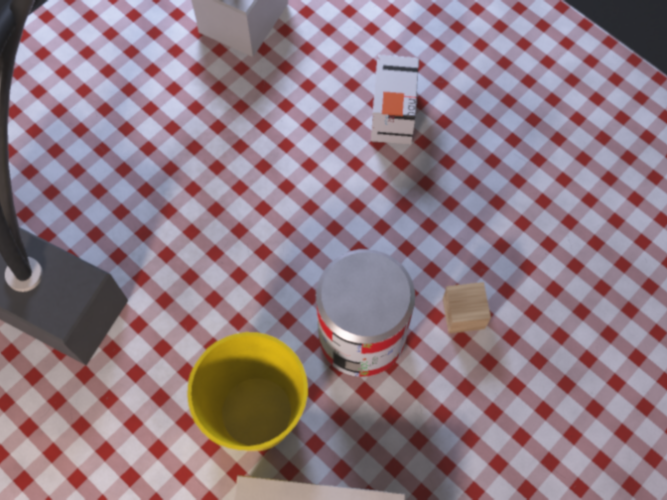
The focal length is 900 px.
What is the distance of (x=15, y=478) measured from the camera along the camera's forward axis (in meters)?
0.729

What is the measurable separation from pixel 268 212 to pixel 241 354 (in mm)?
155

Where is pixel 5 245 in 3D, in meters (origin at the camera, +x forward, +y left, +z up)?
(0.635, 0.228, 0.003)

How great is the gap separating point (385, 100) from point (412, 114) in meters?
0.027

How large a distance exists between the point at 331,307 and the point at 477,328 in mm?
165

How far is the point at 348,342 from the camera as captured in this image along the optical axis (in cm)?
66.6

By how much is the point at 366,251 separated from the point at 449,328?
0.421ft

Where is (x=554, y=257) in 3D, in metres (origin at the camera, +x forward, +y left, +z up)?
(0.798, -0.196, -0.007)

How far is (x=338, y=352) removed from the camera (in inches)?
27.75

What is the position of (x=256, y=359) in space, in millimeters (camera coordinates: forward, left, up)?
(722, 61, -87)

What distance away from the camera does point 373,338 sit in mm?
659

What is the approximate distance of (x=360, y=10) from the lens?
896 millimetres

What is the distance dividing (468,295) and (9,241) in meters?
0.360

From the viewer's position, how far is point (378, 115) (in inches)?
31.36

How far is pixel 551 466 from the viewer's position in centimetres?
73.0

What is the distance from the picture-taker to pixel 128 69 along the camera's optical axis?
34.29 inches

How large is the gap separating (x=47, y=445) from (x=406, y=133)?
40.7 centimetres

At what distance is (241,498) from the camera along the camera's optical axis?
0.674 metres
